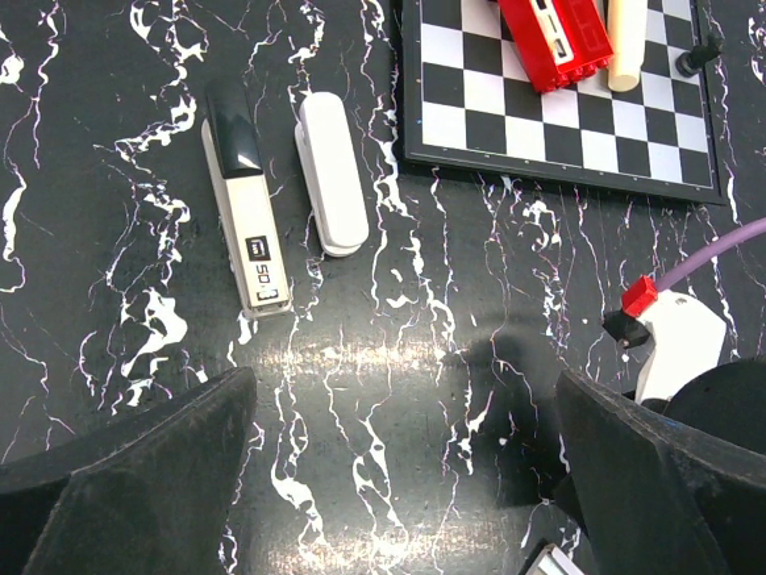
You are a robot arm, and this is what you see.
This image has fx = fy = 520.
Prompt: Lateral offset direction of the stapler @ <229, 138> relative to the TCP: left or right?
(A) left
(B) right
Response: A

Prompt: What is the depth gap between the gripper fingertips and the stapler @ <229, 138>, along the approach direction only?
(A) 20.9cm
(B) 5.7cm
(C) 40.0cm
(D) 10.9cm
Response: A

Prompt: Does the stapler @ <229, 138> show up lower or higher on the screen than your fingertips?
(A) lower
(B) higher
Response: B

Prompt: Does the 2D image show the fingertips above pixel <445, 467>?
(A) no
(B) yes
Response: B

